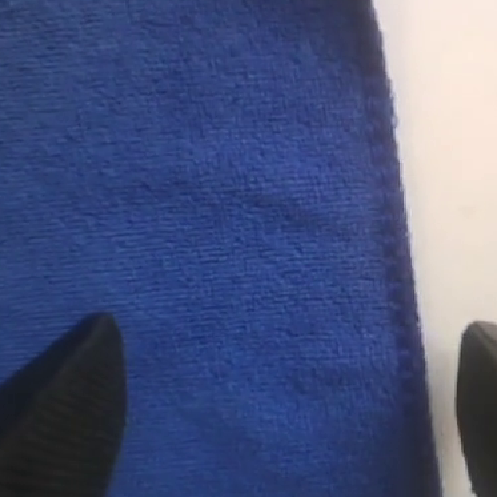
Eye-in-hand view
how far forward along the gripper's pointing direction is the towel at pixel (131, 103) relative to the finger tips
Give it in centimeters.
3.0

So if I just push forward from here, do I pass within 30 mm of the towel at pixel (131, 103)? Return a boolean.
False

